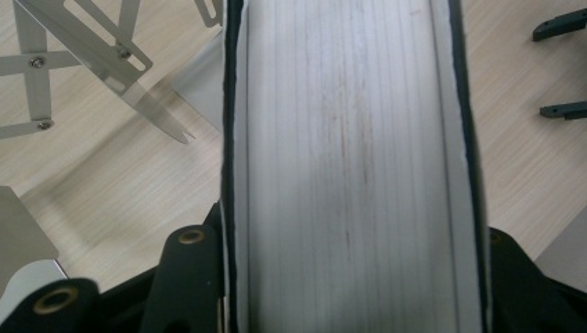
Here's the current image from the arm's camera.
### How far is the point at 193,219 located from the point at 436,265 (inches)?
9.9 inches

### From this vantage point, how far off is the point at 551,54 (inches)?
12.5 inches

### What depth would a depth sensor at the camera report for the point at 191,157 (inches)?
11.2 inches

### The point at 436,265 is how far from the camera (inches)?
2.4 inches

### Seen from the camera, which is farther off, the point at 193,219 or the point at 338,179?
the point at 193,219

